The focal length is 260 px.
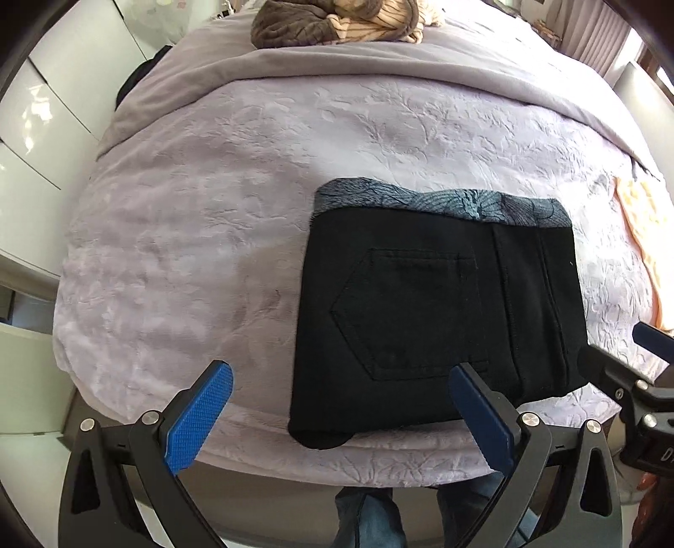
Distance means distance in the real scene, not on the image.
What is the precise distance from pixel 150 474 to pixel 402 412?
159 mm

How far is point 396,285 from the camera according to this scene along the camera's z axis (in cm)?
19.1

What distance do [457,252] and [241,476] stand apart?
960mm

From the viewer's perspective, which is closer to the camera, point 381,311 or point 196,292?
point 381,311

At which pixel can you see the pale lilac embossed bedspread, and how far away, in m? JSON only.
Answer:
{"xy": [201, 235], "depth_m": 0.289}

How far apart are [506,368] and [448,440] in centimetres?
8.9

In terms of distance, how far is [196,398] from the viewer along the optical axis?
0.258 feet

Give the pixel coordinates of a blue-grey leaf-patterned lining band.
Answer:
(450, 204)

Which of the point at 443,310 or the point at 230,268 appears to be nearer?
the point at 443,310

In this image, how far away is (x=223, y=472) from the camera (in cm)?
70.0

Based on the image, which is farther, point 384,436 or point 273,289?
point 273,289

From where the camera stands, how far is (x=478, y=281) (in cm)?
19.1

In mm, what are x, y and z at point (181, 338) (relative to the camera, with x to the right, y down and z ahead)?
(-176, 57, 254)

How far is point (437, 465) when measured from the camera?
19.6 centimetres

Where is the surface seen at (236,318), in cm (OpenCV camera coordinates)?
(-10.6, 3.1, 25.8)

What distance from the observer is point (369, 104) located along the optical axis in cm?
32.6

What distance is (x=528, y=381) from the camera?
0.522 feet

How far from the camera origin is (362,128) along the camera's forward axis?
0.313m

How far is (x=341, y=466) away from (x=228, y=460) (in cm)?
11.9
